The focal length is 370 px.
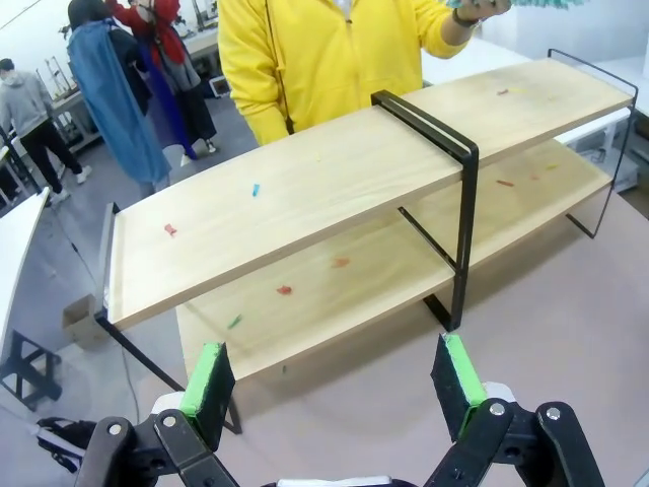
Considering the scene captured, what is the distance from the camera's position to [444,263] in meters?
0.511

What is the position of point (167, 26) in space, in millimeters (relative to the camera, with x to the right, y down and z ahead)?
(-1129, -1599, 2149)

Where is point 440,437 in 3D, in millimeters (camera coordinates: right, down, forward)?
(175, 285, 487)

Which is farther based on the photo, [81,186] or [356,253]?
[81,186]

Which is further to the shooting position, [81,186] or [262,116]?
[81,186]

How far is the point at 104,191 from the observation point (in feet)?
9.242

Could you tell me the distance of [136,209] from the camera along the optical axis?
17.53 inches

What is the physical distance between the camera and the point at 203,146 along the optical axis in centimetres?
285.5

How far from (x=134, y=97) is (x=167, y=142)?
0.518 metres

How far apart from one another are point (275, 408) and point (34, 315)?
237.9cm

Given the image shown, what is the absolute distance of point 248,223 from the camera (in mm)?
371

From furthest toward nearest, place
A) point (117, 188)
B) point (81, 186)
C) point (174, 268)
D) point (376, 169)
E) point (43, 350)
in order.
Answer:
point (81, 186)
point (117, 188)
point (43, 350)
point (376, 169)
point (174, 268)

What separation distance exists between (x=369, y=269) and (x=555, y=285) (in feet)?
1.270

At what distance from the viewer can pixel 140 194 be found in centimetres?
260.9

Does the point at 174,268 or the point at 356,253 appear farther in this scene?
the point at 356,253

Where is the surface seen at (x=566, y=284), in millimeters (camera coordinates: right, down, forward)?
(468, 69, 605)

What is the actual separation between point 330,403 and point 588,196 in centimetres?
57.5

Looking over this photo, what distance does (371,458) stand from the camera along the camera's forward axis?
0.489m

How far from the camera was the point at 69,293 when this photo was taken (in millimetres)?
2021

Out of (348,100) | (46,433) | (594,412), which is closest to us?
(594,412)

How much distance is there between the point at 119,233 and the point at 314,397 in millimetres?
393

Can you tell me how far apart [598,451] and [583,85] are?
58.6cm

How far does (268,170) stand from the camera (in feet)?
1.407
